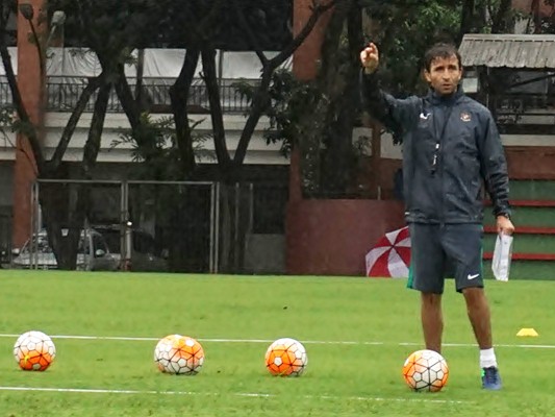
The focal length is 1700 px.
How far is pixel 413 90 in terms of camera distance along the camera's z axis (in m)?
34.8

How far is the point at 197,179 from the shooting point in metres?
37.4

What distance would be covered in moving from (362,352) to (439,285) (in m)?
2.80

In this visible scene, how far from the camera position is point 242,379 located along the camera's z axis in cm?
1033

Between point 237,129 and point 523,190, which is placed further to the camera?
point 237,129

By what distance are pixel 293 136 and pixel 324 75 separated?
222 centimetres

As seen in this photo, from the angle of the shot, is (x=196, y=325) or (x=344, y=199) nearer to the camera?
(x=196, y=325)

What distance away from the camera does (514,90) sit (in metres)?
37.3

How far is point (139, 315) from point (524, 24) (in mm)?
29112

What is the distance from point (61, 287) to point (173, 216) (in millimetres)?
13724

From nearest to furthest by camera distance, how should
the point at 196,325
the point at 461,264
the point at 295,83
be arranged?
the point at 461,264 < the point at 196,325 < the point at 295,83

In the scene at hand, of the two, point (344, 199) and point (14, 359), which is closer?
point (14, 359)

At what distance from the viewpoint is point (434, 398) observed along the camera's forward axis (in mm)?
9222

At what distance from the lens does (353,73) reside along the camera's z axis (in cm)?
3505

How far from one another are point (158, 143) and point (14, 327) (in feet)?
73.0

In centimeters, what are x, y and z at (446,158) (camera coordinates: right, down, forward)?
(99, -29, 1001)

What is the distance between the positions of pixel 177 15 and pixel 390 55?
485 cm

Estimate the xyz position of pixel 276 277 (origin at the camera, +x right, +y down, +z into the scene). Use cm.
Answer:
(-2, 108, 2655)

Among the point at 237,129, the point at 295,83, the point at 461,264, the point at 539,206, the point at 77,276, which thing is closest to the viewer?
the point at 461,264

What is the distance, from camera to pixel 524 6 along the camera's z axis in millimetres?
45650

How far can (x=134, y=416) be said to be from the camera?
26.6ft

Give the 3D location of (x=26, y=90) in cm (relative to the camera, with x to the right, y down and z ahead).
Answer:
(-661, -311, 4482)

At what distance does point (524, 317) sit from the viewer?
1727cm
